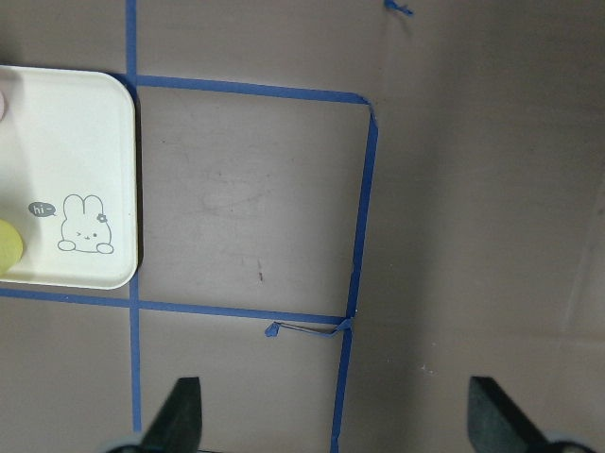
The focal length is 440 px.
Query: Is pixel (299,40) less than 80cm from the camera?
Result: yes
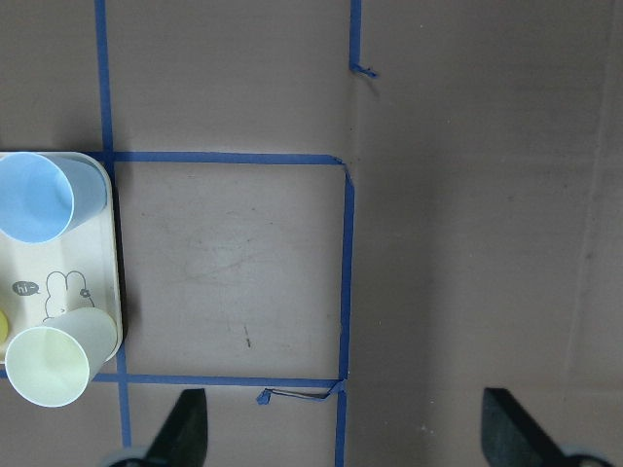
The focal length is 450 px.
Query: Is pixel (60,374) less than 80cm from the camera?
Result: yes
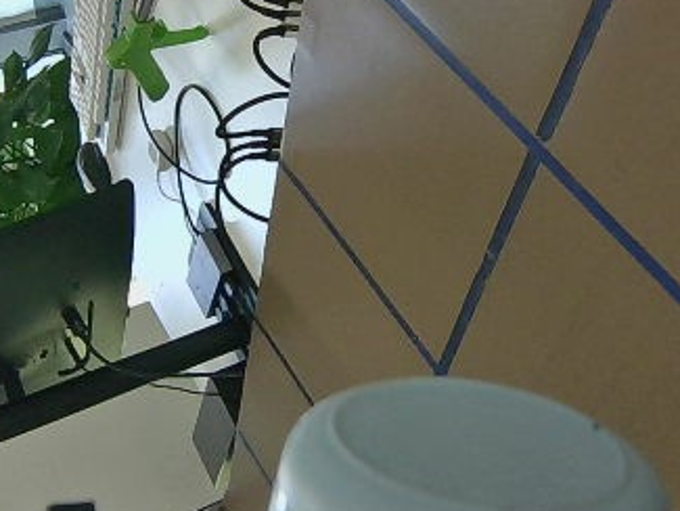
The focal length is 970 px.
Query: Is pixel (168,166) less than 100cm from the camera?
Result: no
